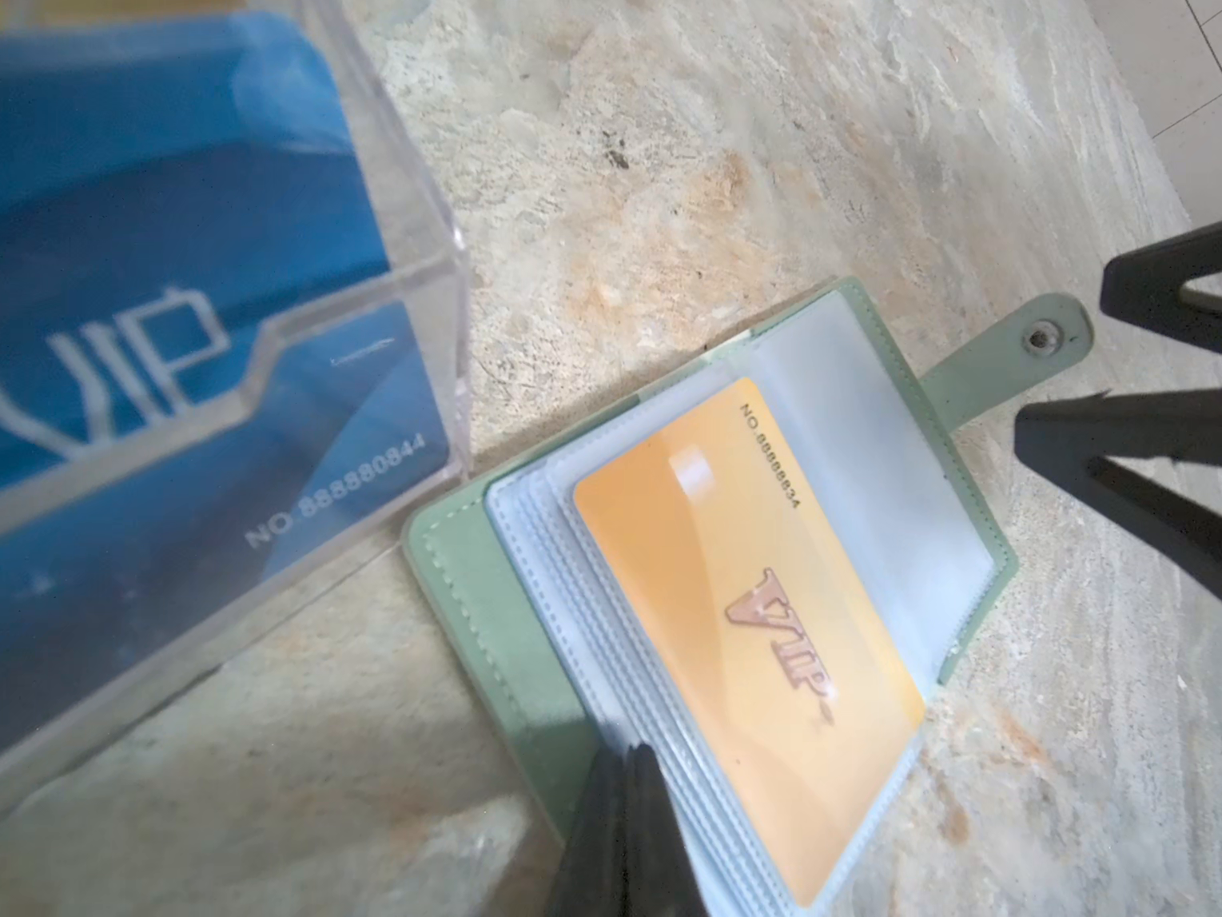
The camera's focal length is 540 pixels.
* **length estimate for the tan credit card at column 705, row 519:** 85 mm
